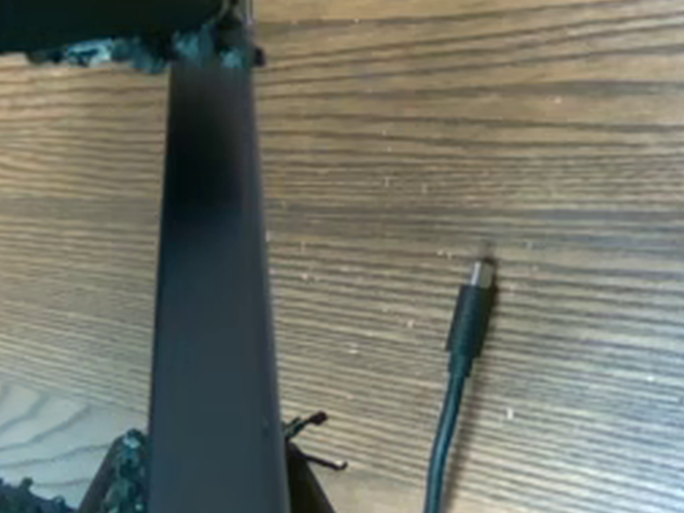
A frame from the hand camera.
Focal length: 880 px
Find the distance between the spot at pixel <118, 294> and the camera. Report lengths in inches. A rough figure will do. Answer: 14 in.
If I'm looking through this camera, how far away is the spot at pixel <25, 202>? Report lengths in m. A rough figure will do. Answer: 0.38 m.
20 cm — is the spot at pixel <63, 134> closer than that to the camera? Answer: No.
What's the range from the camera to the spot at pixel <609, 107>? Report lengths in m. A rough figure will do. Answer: 0.24 m.
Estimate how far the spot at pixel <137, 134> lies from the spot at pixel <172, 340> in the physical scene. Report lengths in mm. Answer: 275 mm.
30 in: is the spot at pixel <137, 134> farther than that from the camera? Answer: No.
